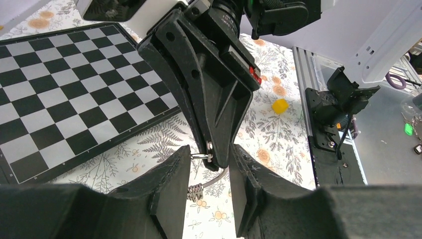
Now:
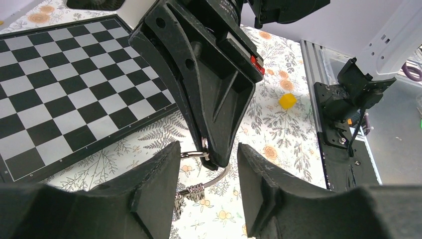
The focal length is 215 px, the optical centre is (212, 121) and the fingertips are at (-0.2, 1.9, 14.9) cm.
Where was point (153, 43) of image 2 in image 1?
[161, 54]
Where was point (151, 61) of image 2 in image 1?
[158, 70]
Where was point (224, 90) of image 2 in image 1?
[225, 98]
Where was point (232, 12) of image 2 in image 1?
[233, 26]
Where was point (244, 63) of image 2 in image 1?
[243, 74]
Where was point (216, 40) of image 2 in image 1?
[219, 52]
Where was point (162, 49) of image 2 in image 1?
[170, 59]
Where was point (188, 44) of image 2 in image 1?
[195, 56]
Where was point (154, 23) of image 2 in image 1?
[164, 36]
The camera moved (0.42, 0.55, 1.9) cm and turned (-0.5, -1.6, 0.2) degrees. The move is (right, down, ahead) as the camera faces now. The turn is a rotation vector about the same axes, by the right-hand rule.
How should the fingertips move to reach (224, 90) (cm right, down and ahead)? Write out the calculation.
In image 1: (225, 98)
Lens distortion: small
Without the rotation = (225, 98) rotated by (0.5, 1.6, -0.2) degrees = (231, 96)
Shift in x = 231 - 224 = 7 px, too small to triangulate
Depth by eye ~ 17.3 cm
Right of the camera = (x - centre x) * depth / focal length = (224 - 212) * 17.3 / 215 = 1.0 cm
Down from the camera = (y - centre y) * depth / focal length = (90 - 121) * 17.3 / 215 = -2.5 cm
Offset = (right, down, depth) - fingertips = (1.0, -2.5, 17.3) - (-0.2, 1.9, 14.9) = (1.2, -4.4, 2.4) cm
Is that point where the fingertips would close? no
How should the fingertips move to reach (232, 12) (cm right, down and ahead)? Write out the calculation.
In image 1: (233, 26)
Lens distortion: too large to triangulate
Depth by eye ~ 19.0 cm
Right of the camera ~ 1.8 cm
Down from the camera ~ -9.8 cm
Offset = (right, down, depth) - fingertips = (1.8, -9.8, 19.0) - (-0.2, 1.9, 14.9) = (2.0, -11.7, 4.1) cm
Is that point where the fingertips would close? no
